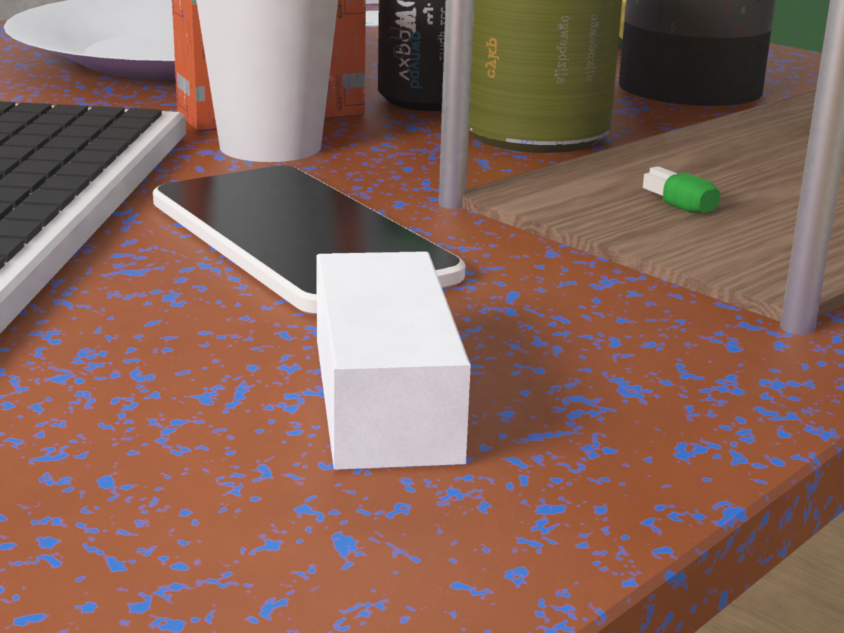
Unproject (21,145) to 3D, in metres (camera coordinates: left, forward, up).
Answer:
(0.183, 0.589, 0.078)

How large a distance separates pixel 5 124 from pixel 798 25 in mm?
2535

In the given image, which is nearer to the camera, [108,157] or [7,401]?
[7,401]

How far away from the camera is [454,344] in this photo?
0.366 metres

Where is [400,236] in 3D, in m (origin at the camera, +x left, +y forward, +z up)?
(0.009, 0.518, 0.032)

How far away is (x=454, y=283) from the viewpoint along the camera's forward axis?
19.32 inches

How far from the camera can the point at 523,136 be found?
651mm

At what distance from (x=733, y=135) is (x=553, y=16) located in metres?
0.125

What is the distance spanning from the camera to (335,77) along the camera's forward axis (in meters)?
0.700

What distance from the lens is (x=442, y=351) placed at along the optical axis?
1.188 feet

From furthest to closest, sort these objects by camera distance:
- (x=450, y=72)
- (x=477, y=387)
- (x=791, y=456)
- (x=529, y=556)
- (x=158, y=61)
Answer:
1. (x=158, y=61)
2. (x=450, y=72)
3. (x=477, y=387)
4. (x=791, y=456)
5. (x=529, y=556)

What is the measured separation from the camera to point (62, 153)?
0.578 m

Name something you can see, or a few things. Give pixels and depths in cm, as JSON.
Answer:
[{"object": "phone", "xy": [290, 227], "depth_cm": 52.4}]

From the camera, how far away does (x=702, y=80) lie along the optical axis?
75.2cm

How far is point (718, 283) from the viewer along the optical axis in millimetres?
488

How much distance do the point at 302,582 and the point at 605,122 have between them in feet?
1.337

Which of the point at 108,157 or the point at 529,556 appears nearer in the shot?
the point at 529,556

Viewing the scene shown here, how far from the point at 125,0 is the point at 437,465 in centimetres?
63.6
